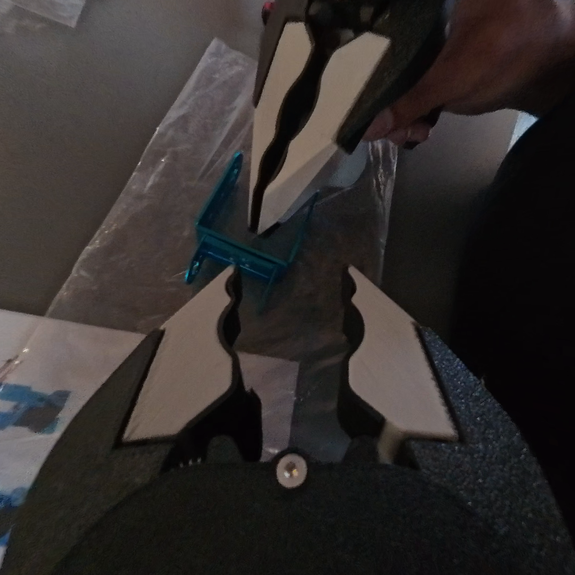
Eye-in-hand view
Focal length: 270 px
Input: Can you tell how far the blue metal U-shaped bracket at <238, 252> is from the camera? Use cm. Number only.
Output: 15.5
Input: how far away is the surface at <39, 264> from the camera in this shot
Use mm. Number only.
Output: 151
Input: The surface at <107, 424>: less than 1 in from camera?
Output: Nope.
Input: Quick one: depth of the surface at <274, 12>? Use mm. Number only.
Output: 144
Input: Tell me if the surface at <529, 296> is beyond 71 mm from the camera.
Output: Yep.
